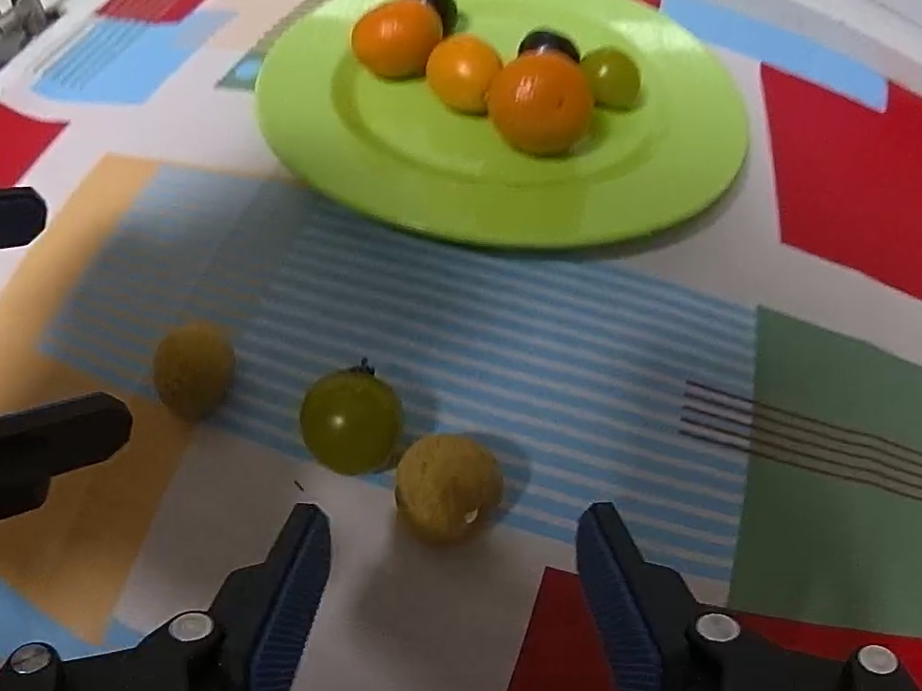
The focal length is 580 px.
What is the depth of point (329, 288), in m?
0.191
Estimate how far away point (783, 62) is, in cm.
26.9
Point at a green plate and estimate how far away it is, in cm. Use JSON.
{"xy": [379, 146], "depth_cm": 21.6}
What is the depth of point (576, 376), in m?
0.176
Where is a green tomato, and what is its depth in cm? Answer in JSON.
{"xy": [353, 411], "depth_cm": 14.5}
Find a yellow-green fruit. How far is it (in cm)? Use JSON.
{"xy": [446, 492], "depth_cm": 13.6}
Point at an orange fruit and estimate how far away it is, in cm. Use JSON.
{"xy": [540, 99], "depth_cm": 19.2}
